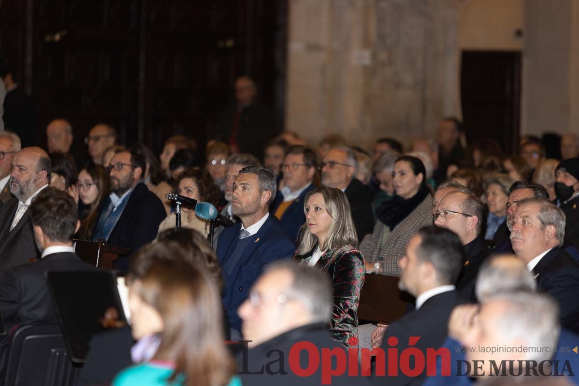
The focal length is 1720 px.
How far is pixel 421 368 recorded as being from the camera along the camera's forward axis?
782 centimetres

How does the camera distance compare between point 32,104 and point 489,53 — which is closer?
point 32,104

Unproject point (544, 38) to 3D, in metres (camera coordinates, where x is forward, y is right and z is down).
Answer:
(27.52, 4.09, -2.48)

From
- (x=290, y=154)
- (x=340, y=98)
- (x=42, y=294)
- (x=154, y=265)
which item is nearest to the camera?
(x=154, y=265)

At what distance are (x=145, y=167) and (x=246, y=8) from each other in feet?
32.8

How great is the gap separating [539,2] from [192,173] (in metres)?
14.5

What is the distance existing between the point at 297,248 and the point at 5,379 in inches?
130

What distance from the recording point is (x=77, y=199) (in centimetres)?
1576

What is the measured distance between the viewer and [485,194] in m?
15.9

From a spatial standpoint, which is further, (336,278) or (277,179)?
(277,179)

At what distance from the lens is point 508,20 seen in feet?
92.4

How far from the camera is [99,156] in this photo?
1965 cm

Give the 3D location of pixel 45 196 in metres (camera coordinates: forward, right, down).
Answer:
(9.44, -1.34, 0.02)

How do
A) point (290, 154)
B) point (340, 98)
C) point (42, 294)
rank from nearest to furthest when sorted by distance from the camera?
point (42, 294)
point (290, 154)
point (340, 98)

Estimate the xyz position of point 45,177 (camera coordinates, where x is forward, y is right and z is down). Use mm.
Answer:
(13706, -1948, -125)

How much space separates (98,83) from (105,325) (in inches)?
628

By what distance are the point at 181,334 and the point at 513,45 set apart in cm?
2337

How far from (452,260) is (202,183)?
6328mm

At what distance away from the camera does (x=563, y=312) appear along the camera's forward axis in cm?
978

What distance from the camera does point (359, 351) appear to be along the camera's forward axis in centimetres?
1080

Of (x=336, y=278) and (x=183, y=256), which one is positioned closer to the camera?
(x=183, y=256)

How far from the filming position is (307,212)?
11.2 meters

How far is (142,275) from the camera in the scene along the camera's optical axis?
244 inches
